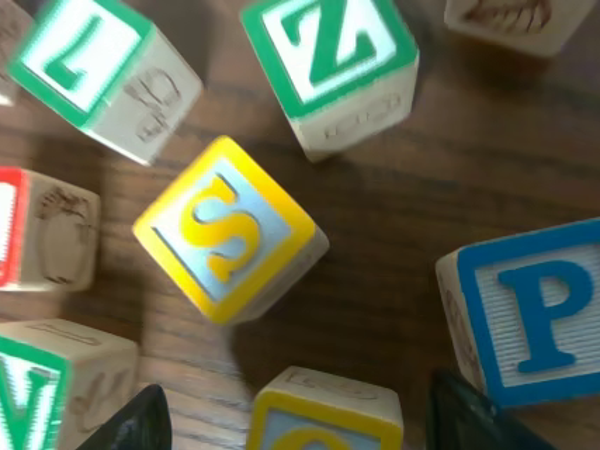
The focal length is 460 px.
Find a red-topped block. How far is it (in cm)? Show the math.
Location: (7, 227)
Edge pixels: (1, 289), (13, 167)
Size in the image = √((13 - 1)² + (289 - 167)²) = 123 px
True size ≈ 2.9 cm
Distance from the camera = focal length · true size / size in the image = 460 · 2.9 / 123 = 10.8 cm
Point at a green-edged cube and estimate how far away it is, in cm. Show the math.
Location: (336, 49)
Edge pixels: (274, 88), (404, 25)
Size in the image = √((404 - 274)² + (88 - 25)²) = 144 px
True size ≈ 3.0 cm
Distance from the camera = focal length · true size / size in the image = 460 · 3.0 / 144 = 9.6 cm
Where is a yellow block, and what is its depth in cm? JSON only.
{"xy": [329, 414], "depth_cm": 8.7}
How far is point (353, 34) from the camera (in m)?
0.095
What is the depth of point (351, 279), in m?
0.120
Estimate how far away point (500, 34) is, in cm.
11.3
